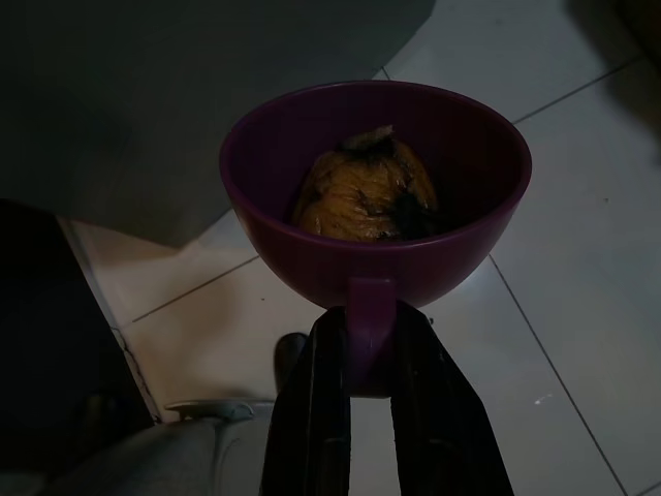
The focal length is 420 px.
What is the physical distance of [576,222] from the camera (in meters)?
0.600

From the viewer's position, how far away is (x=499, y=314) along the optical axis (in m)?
0.598

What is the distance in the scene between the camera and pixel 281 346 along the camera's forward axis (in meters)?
0.603

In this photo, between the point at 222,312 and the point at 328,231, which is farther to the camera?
the point at 222,312

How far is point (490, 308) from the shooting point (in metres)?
0.599

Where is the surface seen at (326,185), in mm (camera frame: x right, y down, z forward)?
(0, -20, 144)

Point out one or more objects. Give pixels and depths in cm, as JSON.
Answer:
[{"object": "purple bowl", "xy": [300, 258], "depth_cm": 10.0}]

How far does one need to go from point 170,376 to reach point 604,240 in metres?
0.674

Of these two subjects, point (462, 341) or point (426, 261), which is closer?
point (426, 261)

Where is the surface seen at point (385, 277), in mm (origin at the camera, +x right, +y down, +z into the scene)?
(14, 8, 97)

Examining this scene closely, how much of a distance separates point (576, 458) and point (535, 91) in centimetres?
53.8

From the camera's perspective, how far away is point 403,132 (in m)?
0.160

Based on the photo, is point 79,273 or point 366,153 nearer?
point 366,153

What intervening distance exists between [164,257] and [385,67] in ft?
1.469

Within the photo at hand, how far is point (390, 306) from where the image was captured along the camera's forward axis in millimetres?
93

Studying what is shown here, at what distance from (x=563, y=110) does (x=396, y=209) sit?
0.611m

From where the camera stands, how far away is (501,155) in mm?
125

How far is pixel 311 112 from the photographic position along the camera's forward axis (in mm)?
150
